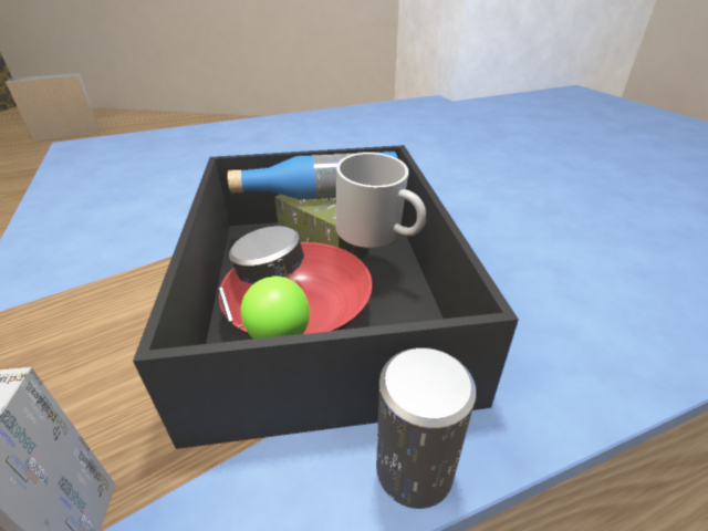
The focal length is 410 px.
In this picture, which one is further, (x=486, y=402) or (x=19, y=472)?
(x=486, y=402)

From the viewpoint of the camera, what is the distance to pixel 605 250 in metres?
0.625

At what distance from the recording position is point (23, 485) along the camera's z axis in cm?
24.7

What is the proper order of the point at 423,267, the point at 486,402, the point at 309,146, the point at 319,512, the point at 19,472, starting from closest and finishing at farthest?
the point at 19,472, the point at 319,512, the point at 486,402, the point at 423,267, the point at 309,146

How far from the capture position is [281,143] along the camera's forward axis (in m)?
1.008

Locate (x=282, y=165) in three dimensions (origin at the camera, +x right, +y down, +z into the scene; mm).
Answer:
(-97, -136, 562)

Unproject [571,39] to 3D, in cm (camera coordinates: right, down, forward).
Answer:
(69.8, -72.6, 132.9)

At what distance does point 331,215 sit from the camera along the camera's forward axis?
55.8 cm

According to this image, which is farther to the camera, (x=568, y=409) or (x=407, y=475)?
(x=568, y=409)

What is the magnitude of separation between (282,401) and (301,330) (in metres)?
0.065

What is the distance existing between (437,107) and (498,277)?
82.1 centimetres

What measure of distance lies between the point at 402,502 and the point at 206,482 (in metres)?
0.165

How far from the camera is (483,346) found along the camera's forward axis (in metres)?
0.350

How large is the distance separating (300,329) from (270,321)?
31 mm

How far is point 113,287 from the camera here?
1.857 feet

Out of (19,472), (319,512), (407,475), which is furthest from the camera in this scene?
(319,512)

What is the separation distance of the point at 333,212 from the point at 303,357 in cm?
27.6

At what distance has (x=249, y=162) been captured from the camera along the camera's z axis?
2.061ft

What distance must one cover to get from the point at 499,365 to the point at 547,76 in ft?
4.382

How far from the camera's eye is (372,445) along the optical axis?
378 mm

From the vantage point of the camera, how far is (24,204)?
2.512ft

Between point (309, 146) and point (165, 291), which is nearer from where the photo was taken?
point (165, 291)

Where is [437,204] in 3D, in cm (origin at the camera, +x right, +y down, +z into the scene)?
(10.0, -7.4, 49.6)
